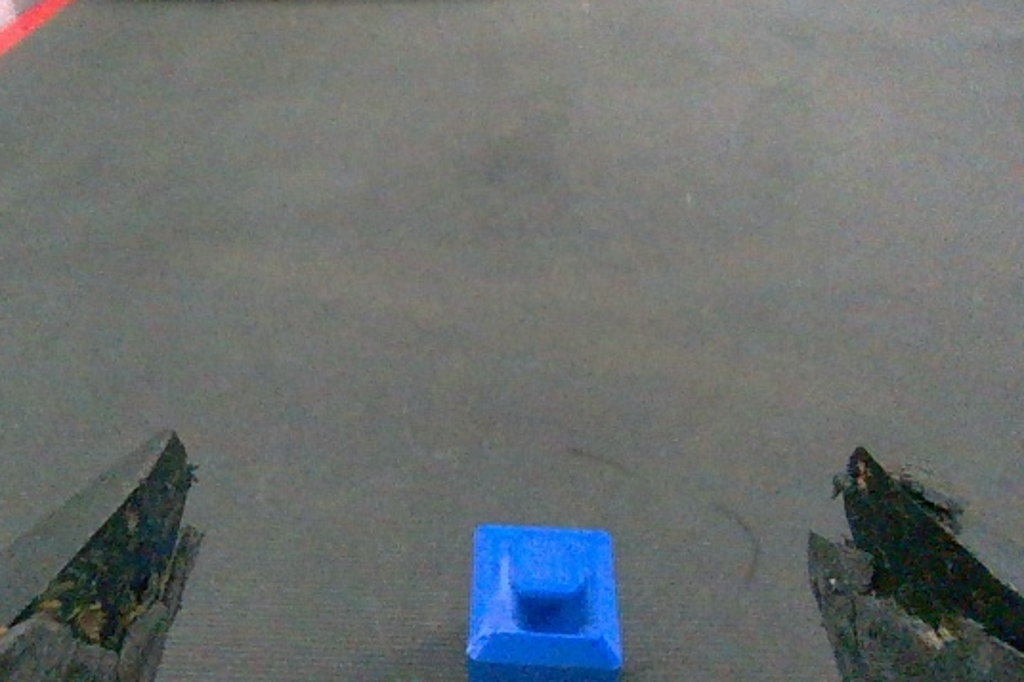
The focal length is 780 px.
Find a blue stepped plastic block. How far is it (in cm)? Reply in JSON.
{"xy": [543, 602], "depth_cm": 22.4}
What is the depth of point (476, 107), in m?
0.672
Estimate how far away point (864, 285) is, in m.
0.465
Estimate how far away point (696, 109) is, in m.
0.662
